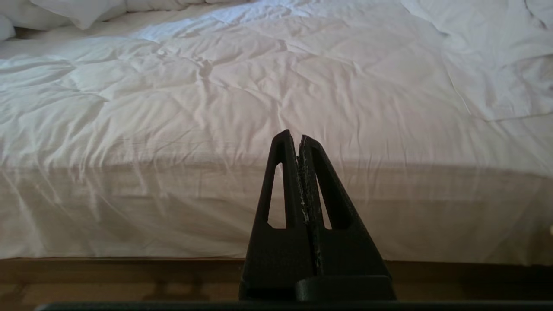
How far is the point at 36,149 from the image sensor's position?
0.430 metres

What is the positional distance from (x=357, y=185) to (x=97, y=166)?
0.385m

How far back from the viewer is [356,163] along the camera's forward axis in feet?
1.265

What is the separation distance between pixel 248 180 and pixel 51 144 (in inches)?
12.38

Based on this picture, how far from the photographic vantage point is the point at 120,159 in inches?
16.45

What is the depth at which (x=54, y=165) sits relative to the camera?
423mm

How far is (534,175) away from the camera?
0.374 meters

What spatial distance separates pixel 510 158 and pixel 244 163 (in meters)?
0.366

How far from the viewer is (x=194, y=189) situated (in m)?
0.424

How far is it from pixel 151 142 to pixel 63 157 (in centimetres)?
13.9

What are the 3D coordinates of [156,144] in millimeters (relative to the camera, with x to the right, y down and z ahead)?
(-179, -18, 415)

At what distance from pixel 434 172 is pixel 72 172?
531 mm

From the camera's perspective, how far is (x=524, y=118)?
399 millimetres

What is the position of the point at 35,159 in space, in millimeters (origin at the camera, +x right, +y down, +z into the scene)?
(-370, 3, 426)

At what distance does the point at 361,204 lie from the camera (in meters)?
0.412

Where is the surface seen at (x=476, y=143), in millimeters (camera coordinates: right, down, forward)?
(278, -19, 387)

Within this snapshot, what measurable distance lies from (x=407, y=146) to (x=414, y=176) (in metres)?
0.043

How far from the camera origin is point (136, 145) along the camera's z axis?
41.8 cm
